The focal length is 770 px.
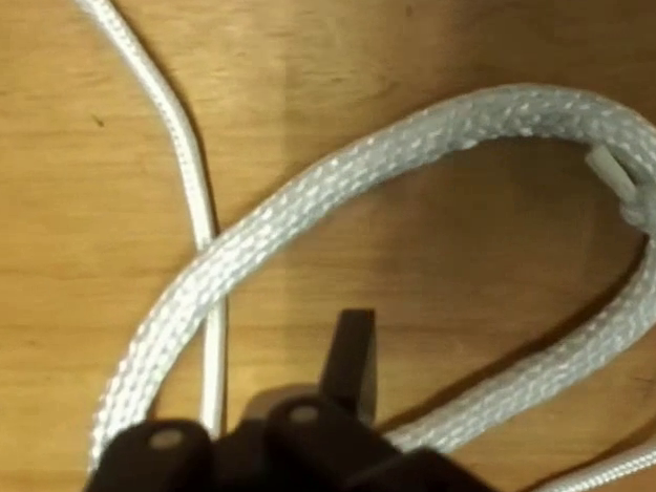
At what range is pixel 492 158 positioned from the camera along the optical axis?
210 mm

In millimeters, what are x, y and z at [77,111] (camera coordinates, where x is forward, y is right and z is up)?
(217, -66, 36)

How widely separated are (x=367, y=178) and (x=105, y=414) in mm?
107

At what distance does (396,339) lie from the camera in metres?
0.231

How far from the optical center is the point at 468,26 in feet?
0.650

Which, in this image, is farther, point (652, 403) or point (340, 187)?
point (652, 403)

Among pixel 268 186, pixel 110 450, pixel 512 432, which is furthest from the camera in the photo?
pixel 512 432

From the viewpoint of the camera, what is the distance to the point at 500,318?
8.90 inches

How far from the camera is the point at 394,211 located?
0.218 meters

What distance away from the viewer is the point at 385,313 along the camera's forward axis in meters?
0.229

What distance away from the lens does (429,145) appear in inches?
7.91

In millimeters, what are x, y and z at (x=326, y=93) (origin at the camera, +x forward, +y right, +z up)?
(208, 0, 41)

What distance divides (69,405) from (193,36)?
0.119m

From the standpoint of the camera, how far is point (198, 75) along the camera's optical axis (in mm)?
210

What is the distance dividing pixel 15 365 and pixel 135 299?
0.141 ft

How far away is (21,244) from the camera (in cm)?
23.1

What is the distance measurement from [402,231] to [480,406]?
59mm

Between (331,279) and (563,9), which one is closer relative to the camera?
(563,9)

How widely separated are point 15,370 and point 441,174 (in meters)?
0.140

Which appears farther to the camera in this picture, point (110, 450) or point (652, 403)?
point (652, 403)

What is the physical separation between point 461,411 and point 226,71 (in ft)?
0.391

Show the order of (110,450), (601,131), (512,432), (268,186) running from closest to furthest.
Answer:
(110,450) < (601,131) < (268,186) < (512,432)

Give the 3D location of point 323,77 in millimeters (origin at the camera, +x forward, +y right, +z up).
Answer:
(207, -1, 45)
